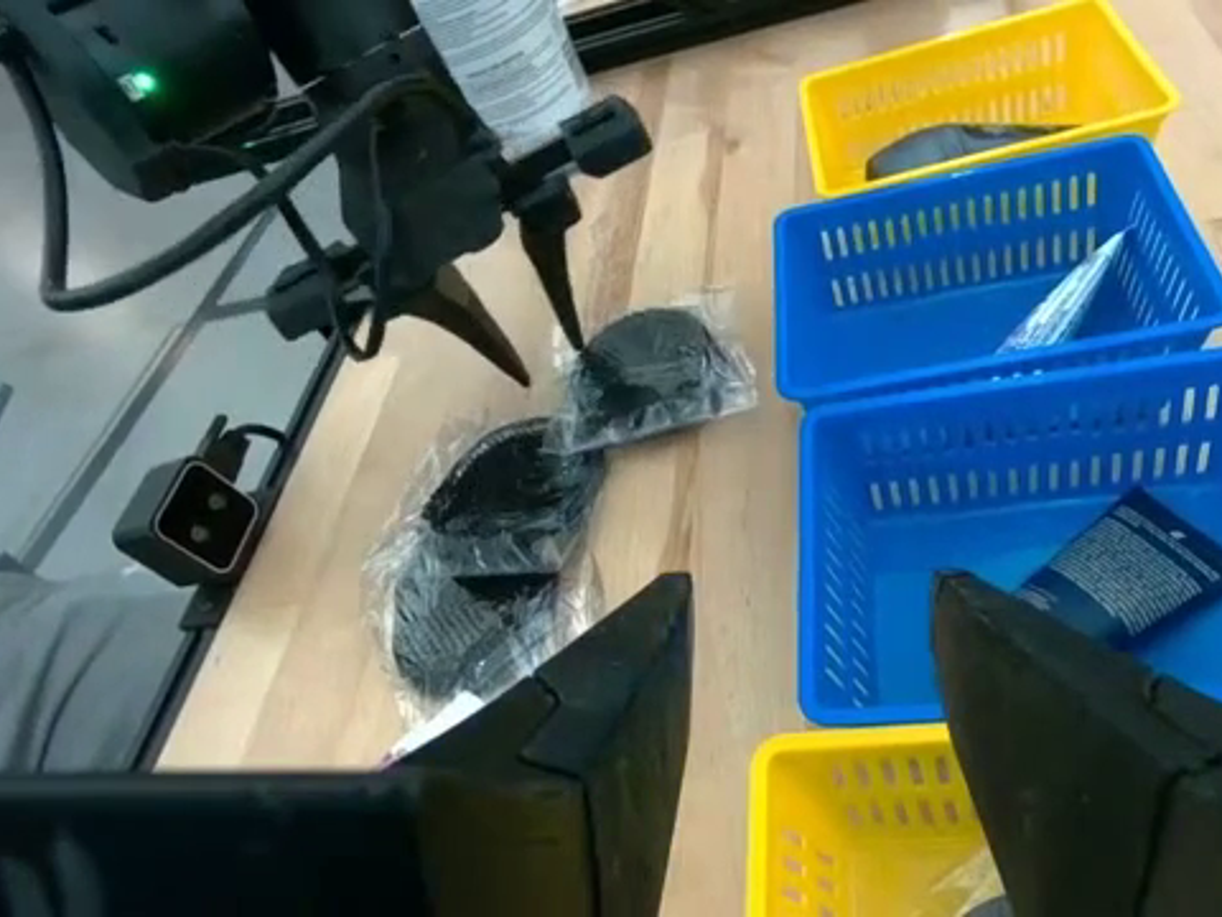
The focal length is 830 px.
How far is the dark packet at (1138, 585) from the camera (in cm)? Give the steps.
Physical span: about 3.8 cm
Edges: (1087, 525), (1168, 620)
Span in pixels = sqrt((1168 - 1087)^2 + (620 - 525)^2) = 125 px
Depth = focal length * physical span / span in pixels = 830 * 3.8 / 125 = 25.2 cm
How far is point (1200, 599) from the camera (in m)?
0.257
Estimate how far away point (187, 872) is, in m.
0.036
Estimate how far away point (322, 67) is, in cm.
30.8
